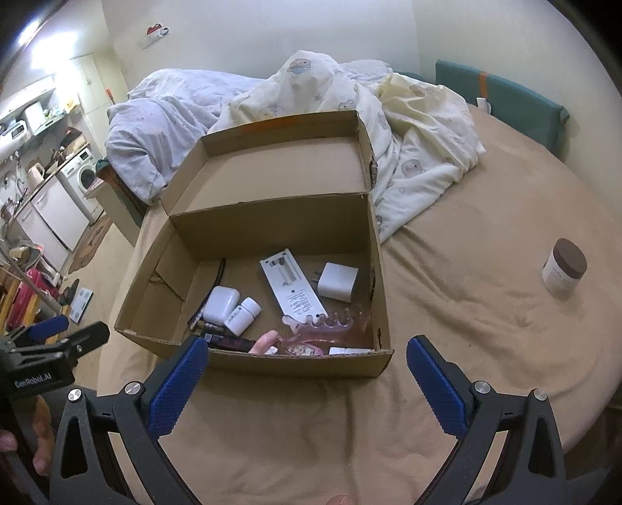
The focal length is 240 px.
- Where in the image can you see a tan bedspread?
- (467,330)
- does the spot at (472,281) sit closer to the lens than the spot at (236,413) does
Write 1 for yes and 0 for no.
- 0
